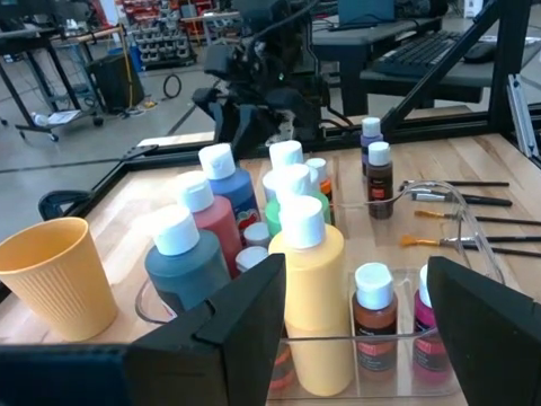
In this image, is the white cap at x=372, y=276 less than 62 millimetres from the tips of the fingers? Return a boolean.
False
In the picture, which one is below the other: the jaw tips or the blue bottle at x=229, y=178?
The jaw tips.
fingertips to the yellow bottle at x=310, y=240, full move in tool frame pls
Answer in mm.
Left 19 millimetres, then down 40 millimetres, then forward 105 millimetres.
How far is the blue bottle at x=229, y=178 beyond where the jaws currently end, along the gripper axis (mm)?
211 millimetres.
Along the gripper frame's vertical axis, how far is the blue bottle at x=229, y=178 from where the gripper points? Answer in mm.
Down 31 millimetres.
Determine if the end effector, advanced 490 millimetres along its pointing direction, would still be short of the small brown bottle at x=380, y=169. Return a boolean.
False
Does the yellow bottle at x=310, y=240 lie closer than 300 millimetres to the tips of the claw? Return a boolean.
True
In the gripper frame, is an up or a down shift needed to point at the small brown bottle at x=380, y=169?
Down.
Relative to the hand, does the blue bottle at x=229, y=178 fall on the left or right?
Left.
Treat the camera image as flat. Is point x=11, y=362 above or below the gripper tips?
Below.
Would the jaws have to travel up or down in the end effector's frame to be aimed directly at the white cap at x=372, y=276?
Down.
